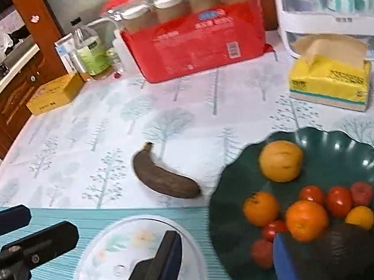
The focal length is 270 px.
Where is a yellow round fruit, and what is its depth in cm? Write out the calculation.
Location: (281, 160)
Endpoints: (258, 161), (302, 161)
Apparent span = 302 - 258 = 44 px
Physical span ≈ 5.3 cm
Depth = focal length · physical span / apparent span = 270 · 5.3 / 44 = 32.5 cm
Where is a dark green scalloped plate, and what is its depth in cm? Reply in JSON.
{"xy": [226, 182], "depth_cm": 33.8}
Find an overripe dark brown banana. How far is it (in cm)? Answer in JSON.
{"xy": [164, 177], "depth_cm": 35.5}
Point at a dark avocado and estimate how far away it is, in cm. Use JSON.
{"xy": [349, 247], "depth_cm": 22.2}
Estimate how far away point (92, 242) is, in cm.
35.0
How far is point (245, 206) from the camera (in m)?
0.30
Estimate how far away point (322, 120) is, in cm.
39.8
